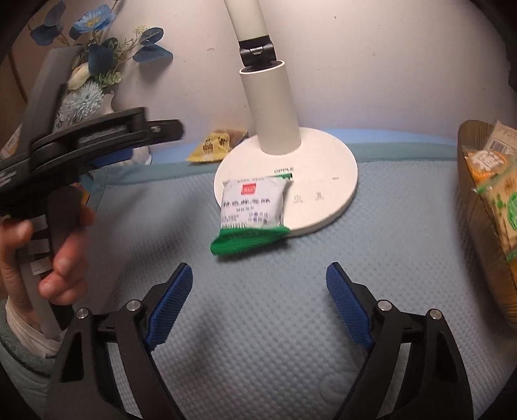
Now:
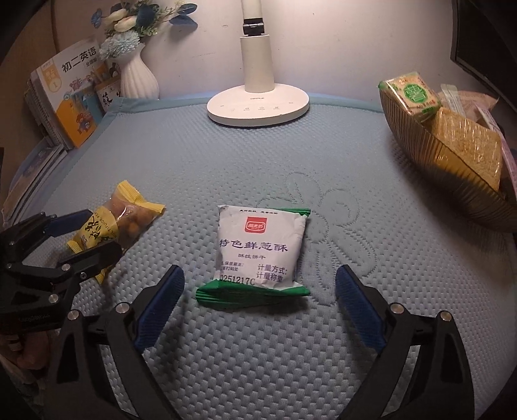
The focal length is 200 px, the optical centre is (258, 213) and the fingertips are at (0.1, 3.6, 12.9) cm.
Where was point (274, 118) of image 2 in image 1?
[323, 222]
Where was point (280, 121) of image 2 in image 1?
[329, 222]
